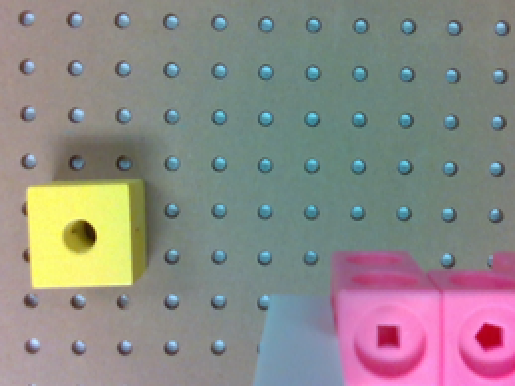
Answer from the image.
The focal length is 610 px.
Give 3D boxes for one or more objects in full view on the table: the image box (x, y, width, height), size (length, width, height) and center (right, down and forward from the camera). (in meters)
yellow cube: [28, 179, 119, 110]; [0.052, 0.051, 0.031]; [-0.084, 0.018, 0.330] m

